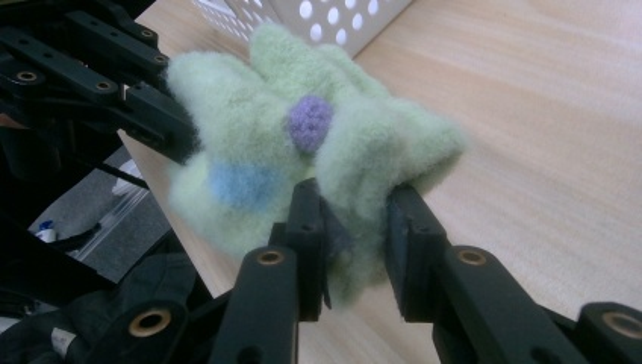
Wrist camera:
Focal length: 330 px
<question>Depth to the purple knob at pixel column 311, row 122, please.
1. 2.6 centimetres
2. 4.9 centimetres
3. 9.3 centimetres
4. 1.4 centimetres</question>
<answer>3. 9.3 centimetres</answer>
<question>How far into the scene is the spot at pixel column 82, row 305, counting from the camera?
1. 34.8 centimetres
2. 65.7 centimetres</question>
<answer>1. 34.8 centimetres</answer>
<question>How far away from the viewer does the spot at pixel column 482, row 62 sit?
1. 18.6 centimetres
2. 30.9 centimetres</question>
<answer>1. 18.6 centimetres</answer>
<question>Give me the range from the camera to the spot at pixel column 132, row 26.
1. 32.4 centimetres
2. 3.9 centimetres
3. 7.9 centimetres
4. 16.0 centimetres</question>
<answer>4. 16.0 centimetres</answer>
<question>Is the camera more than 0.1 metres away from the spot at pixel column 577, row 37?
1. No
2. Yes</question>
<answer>2. Yes</answer>
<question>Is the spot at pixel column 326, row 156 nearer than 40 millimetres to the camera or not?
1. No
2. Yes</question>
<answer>1. No</answer>
